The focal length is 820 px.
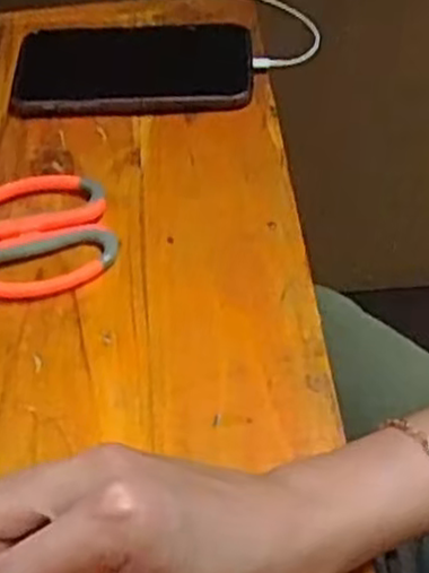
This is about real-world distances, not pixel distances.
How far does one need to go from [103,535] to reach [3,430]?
152mm

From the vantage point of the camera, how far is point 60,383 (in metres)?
0.395

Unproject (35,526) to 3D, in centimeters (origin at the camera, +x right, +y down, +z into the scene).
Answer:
(-5.8, 7.7, 26.0)

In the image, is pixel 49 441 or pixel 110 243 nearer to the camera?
pixel 49 441

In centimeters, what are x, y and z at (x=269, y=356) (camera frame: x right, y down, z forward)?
(2.6, 3.4, 39.7)

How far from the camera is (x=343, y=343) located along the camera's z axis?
2.110 feet

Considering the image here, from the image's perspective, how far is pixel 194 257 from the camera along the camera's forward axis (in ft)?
1.457

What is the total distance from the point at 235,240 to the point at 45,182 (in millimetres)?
116

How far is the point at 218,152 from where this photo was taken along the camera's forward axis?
19.71 inches

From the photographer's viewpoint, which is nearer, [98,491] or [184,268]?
[98,491]

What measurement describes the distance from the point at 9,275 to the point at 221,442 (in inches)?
5.91

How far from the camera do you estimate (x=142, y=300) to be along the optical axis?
1.393 ft

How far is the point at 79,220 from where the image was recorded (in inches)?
17.76

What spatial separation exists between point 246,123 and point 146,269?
0.131 m

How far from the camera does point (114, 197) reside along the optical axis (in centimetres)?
46.6

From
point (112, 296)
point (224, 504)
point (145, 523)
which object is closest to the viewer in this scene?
point (145, 523)

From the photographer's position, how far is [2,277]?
1.420 ft

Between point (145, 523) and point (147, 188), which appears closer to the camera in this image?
point (145, 523)

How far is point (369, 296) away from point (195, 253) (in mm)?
865

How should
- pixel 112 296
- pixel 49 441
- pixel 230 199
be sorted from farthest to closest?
pixel 230 199 > pixel 112 296 > pixel 49 441

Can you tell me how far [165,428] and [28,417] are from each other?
0.065 m

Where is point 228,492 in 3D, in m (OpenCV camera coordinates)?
(0.005, 0.072, 0.283)

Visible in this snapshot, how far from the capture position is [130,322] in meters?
0.416
